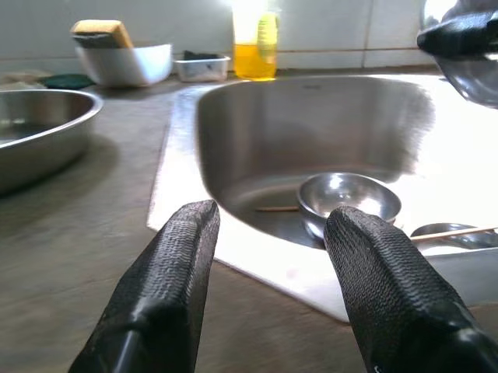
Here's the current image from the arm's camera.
Next, the distance between the thin stick at 448,234 and the small steel bowl at 349,198.
=> 139 millimetres
What's the real length of the sponge at 103,33, longest dimension?
=> close to 74 millimetres
What distance separates the yellow soap bottle at 255,43 from the sponge at 103,33?
=> Looks like 214 millimetres.
Give your best guess for how wide the sponge at 103,33 is.
=> My estimate is 33 millimetres.
